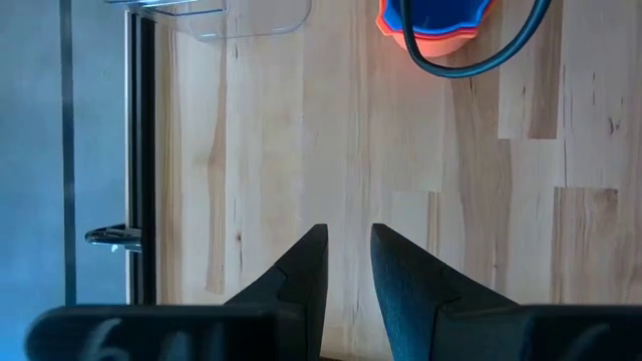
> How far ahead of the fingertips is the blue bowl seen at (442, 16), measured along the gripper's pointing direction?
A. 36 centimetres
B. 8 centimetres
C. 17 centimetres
C
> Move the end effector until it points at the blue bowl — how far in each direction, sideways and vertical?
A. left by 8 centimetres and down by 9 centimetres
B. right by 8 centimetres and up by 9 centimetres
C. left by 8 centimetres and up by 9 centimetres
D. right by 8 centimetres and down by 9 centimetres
B
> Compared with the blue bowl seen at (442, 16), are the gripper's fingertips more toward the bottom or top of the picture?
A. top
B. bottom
B
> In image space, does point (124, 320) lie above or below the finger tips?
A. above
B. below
B
